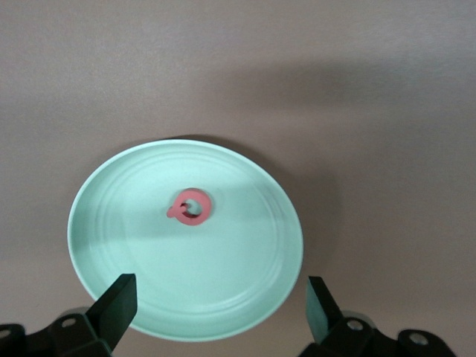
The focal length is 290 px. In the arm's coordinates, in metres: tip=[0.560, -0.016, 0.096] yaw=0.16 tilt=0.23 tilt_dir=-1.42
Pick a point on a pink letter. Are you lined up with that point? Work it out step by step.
Pink letter: at (191, 207)
Spot straight below the gripper: (228, 216)
Gap right in the picture ≈ -0.033 m
Gap up in the picture ≈ 0.010 m
Picture right, in the arm's axes = (cos(yaw), sin(yaw)) = (cos(0.16), sin(0.16)) = (0.987, 0.159)
Picture up, in the arm's axes = (-sin(yaw), cos(yaw)) = (-0.159, 0.987)
Move = gap right × picture right + gap up × picture up = -0.033 × (0.987, 0.159) + 0.010 × (-0.159, 0.987) = (-0.034, 0.005) m
Goal = tip + move = (0.560, -0.016) + (-0.034, 0.005) = (0.526, -0.011) m
Length of the move = √((-0.034)² + 0.005²) = 0.034 m
Lined up (within 0.02 m)? 0.034 ≥ 0.02, so no
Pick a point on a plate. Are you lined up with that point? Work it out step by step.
Plate: at (245, 282)
Spot straight below the gripper: (228, 216)
Gap right in the picture ≈ 0.014 m
Gap up in the picture ≈ -0.070 m
Picture right, in the arm's axes = (cos(yaw), sin(yaw)) = (cos(0.16), sin(0.16)) = (0.987, 0.159)
Picture up, in the arm's axes = (-sin(yaw), cos(yaw)) = (-0.159, 0.987)
Move = gap right × picture right + gap up × picture up = 0.014 × (0.987, 0.159) + (-0.070) × (-0.159, 0.987) = (0.025, -0.067) m
Goal = tip + move = (0.560, -0.016) + (0.025, -0.067) = (0.585, -0.083) m
Length of the move = √(0.025² + (-0.067)²) = 0.072 m
Lined up (within 0.02 m)? 0.072 ≥ 0.02, so no
